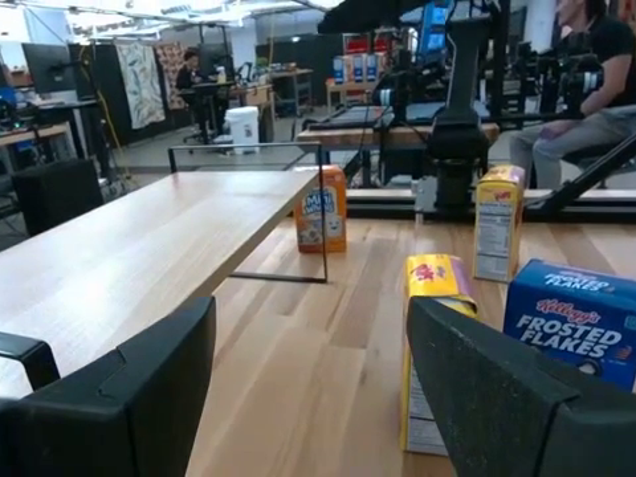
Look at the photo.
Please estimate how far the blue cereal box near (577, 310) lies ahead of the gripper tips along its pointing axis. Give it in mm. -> 130 mm
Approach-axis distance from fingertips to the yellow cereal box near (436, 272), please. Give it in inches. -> 6.5 in
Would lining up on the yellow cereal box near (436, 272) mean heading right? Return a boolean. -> True
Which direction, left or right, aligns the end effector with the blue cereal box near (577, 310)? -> Right
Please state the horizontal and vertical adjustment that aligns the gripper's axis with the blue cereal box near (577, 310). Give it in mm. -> Right by 169 mm, down by 70 mm
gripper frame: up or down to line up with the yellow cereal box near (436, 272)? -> Down
